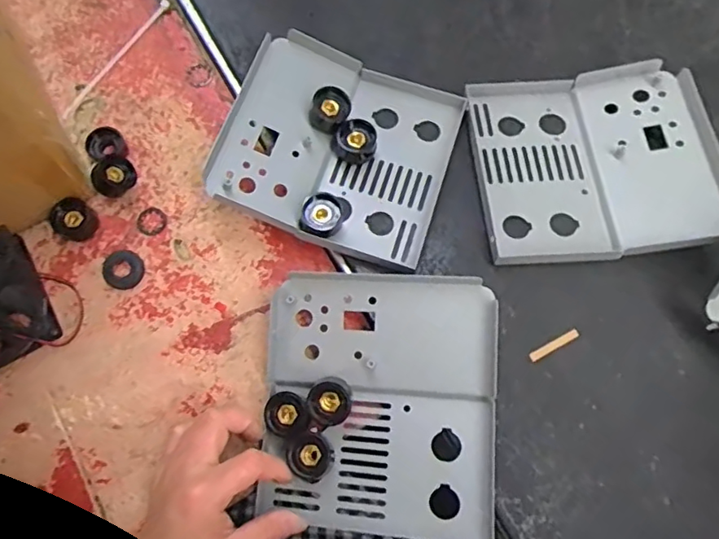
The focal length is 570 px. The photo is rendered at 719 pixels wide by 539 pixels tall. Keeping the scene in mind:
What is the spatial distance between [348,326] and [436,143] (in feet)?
0.544

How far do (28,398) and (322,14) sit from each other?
393 millimetres

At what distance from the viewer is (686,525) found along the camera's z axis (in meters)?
0.387

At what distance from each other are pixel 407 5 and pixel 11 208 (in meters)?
0.365

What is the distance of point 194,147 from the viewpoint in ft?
1.558

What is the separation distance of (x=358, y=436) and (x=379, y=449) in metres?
0.017

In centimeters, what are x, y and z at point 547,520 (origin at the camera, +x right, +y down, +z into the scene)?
(12.4, 16.7, 38.6)

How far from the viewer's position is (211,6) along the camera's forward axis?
1.604ft

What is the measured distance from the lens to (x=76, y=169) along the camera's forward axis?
434 mm

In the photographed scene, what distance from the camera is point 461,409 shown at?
1.306 ft

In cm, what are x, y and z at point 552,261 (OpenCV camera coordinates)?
(14.1, -0.6, 42.5)

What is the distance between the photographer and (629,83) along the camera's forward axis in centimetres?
47.3

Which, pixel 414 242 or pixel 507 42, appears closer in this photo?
pixel 414 242

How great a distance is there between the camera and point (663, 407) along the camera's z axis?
0.407 metres

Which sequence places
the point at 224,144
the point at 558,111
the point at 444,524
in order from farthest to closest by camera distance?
1. the point at 558,111
2. the point at 224,144
3. the point at 444,524

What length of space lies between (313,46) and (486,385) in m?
0.301

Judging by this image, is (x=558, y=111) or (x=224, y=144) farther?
(x=558, y=111)

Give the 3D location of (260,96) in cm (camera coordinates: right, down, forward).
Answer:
(-7.8, -13.6, 44.4)

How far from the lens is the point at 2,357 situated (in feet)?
1.398

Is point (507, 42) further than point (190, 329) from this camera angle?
Yes

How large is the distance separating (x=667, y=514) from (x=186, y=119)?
0.465 metres

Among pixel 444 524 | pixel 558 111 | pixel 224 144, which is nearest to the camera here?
pixel 444 524

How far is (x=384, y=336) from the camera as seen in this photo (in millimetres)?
409
